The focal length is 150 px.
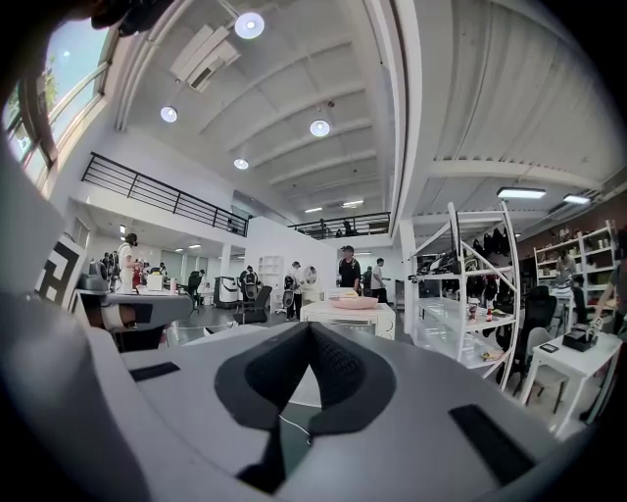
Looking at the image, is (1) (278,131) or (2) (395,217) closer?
(2) (395,217)

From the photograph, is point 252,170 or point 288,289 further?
point 252,170

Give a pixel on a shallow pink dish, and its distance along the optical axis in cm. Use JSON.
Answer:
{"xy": [355, 303], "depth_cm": 60.3}

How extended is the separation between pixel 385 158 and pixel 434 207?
268.5 centimetres

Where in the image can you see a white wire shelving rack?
(460, 295)

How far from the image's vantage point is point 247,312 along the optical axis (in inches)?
84.63

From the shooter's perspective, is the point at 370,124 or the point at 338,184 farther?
the point at 338,184

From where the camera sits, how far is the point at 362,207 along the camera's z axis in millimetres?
7579

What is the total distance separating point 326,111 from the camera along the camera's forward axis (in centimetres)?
353.0

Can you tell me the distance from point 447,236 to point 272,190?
7.293 metres

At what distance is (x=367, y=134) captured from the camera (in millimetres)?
4174

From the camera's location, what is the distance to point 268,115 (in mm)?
3629

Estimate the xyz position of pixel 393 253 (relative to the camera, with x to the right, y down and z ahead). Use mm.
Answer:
(3214, 179, 5461)

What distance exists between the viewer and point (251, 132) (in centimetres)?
419.2

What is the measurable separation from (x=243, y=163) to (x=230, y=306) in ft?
15.581

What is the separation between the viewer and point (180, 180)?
148.62 inches

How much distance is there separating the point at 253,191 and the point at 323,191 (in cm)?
338.5

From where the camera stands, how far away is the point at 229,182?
17.628ft

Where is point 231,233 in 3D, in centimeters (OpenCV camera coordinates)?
(-312.0, -58.5, 533.4)
